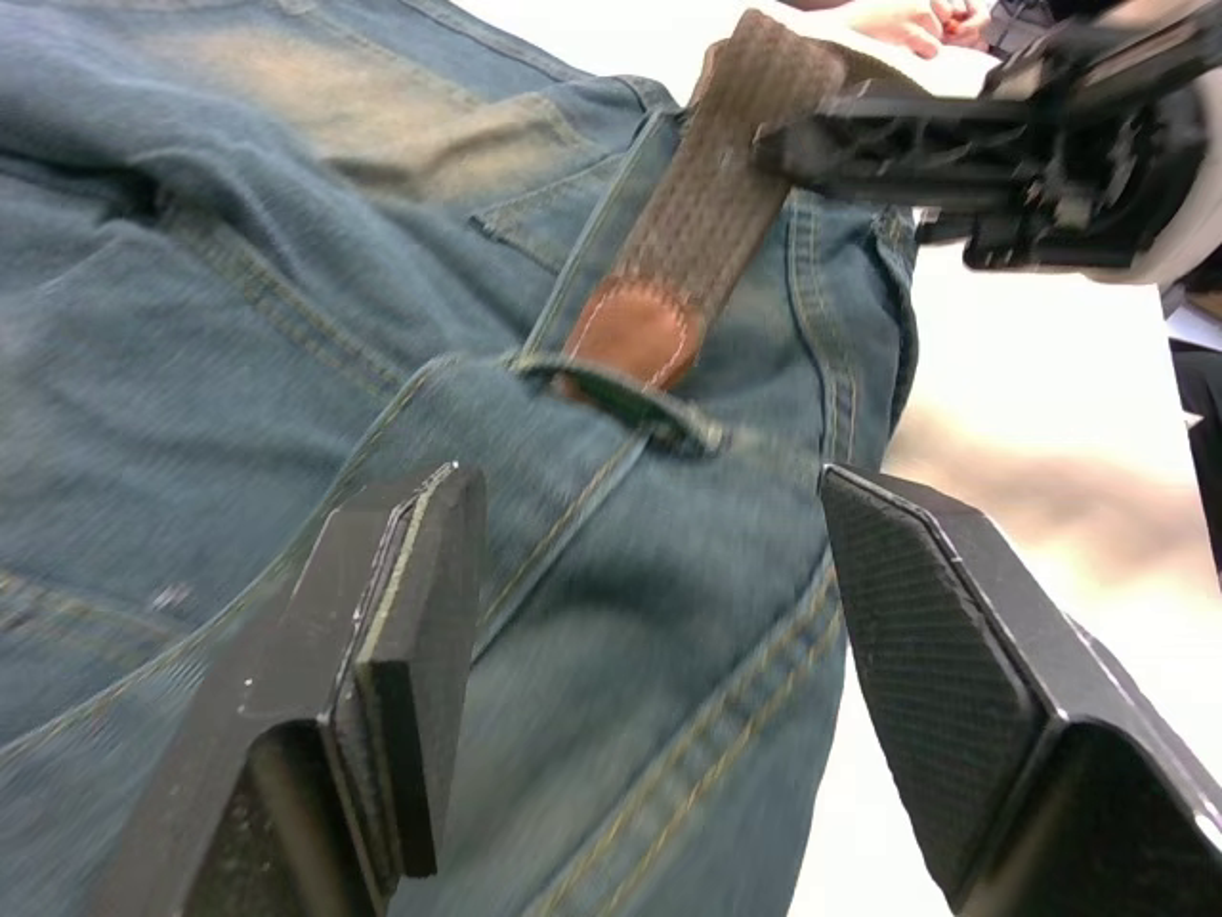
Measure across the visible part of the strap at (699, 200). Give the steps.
Actual span ~ 3.4 cm
Endpoints: (662, 182), (765, 233)
Span in the image = sqrt((765 - 662)**2 + (233 - 182)**2) = 115 px
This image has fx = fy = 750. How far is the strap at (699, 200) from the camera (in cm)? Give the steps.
Distance = focal length * actual span / span in the image = 750 * 3.4 / 115 = 22.2 cm
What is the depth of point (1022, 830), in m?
0.06
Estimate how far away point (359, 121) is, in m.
0.30
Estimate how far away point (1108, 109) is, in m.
0.18
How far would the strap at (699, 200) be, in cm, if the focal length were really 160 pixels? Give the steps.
Distance = focal length * actual span / span in the image = 160 * 3.4 / 115 = 4.7 cm
